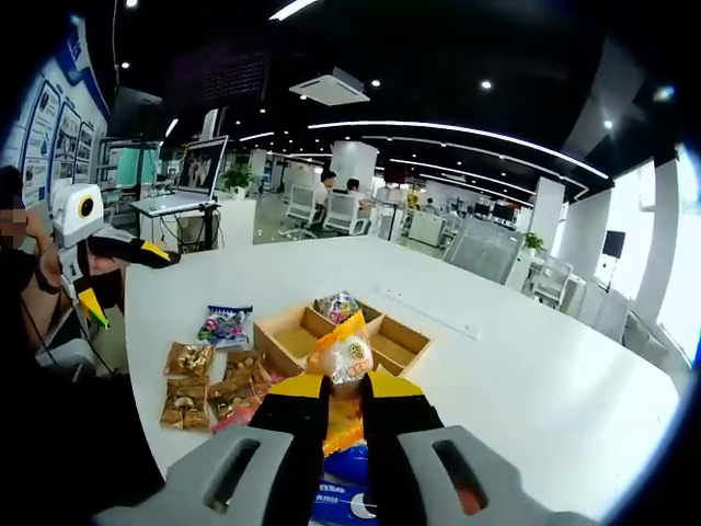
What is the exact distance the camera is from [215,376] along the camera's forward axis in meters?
0.244

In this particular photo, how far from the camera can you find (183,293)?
0.402 metres

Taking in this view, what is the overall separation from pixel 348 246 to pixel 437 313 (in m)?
0.544

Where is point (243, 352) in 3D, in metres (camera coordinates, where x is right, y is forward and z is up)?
(-0.143, 0.284, -0.118)

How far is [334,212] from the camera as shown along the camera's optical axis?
11.122 feet

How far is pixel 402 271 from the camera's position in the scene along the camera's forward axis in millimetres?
803

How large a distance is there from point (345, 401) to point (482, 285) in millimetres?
912

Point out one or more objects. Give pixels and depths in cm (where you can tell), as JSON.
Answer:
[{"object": "nut packets", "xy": [208, 389], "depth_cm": 21.1}, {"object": "blue-and-pink bag", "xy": [226, 326], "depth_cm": 31.7}, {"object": "bright packet", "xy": [336, 307], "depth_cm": 39.3}, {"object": "blue packet", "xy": [348, 482]}, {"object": "tray", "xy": [287, 340], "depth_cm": 34.5}, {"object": "orange packet", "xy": [344, 356], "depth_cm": 10.8}]

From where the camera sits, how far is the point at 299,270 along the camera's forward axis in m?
0.643

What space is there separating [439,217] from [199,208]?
5.294 metres

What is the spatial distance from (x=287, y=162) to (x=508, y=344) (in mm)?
5821

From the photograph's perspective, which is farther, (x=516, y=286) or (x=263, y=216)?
(x=263, y=216)

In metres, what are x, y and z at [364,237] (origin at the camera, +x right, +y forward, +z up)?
(0.097, 1.245, 0.165)

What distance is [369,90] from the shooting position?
9.370 feet

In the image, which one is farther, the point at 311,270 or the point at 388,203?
the point at 388,203

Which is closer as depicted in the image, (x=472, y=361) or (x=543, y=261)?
(x=472, y=361)

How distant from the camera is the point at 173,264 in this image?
19.81 inches

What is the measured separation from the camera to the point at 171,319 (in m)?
0.316
